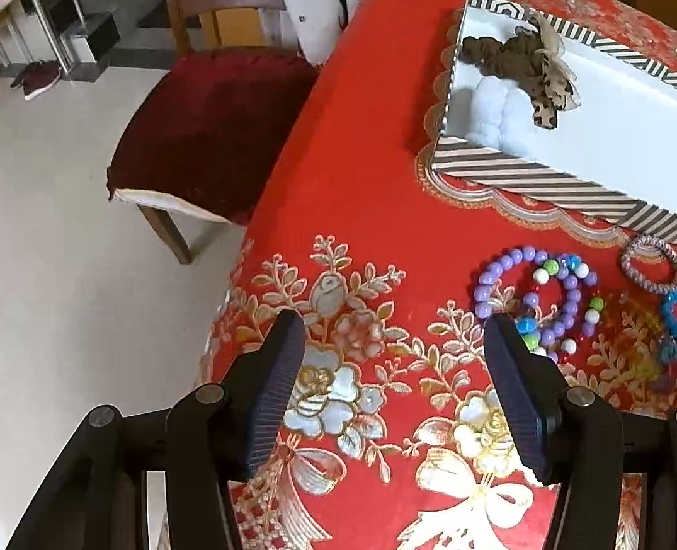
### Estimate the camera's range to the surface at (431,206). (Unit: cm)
24.0 cm.

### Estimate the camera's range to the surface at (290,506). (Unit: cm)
17.5 cm.

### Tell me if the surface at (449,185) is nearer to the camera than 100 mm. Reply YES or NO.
NO.

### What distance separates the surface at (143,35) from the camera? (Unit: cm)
153.7 cm.

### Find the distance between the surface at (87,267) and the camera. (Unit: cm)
105.2 cm.

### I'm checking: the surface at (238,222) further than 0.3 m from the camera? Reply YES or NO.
YES.

